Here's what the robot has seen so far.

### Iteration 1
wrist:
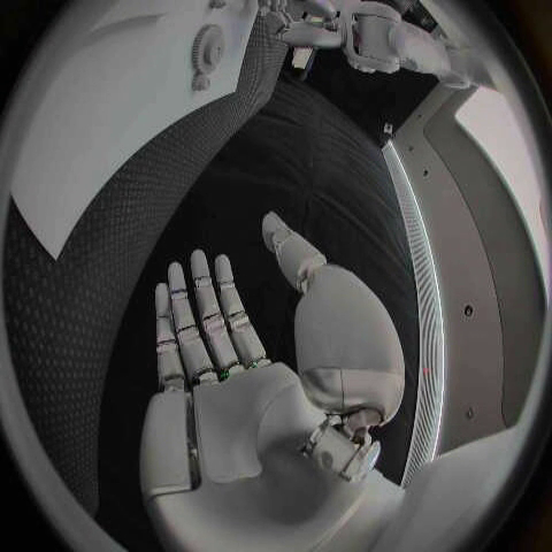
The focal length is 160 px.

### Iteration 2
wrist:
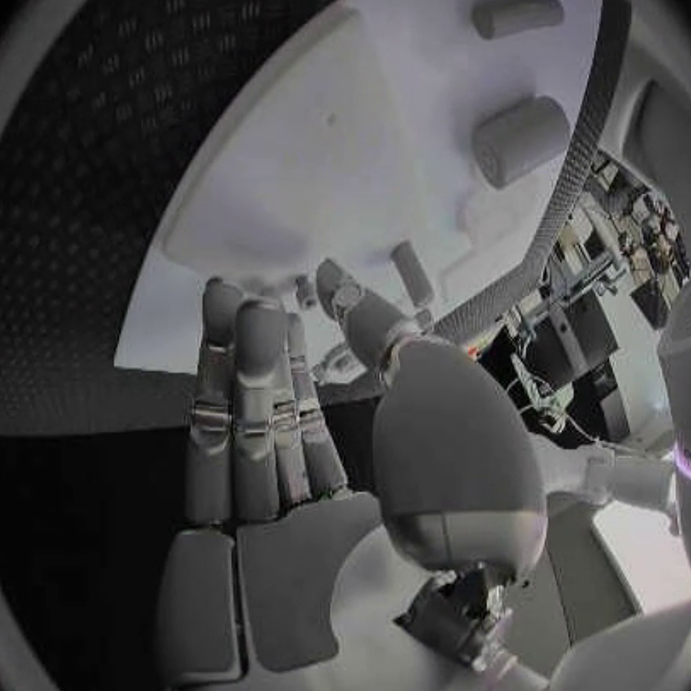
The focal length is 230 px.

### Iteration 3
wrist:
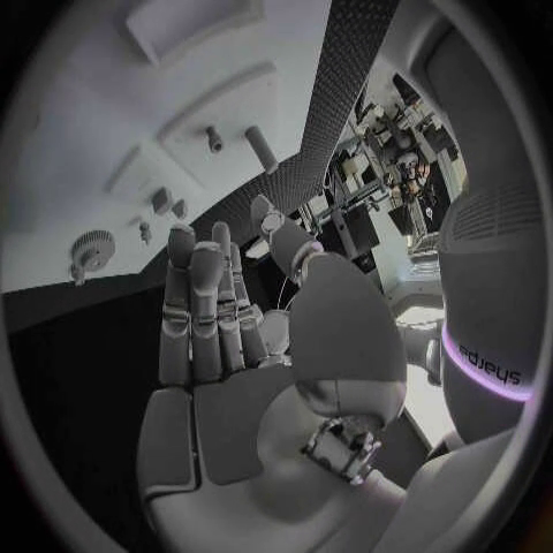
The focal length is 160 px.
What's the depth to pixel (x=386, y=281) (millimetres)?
3035 mm
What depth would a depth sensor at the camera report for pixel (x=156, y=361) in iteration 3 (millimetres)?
328 mm
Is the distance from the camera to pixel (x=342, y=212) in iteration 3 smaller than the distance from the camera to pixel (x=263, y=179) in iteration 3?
nope
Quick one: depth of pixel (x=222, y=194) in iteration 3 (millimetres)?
238 mm
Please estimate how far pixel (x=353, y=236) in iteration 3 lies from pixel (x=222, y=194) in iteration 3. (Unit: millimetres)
1174 mm
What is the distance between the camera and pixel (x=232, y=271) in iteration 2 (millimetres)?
110 mm
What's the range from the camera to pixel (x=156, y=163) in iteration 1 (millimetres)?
148 mm
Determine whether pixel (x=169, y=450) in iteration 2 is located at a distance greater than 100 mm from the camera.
yep
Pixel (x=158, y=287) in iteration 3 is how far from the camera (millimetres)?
439 mm
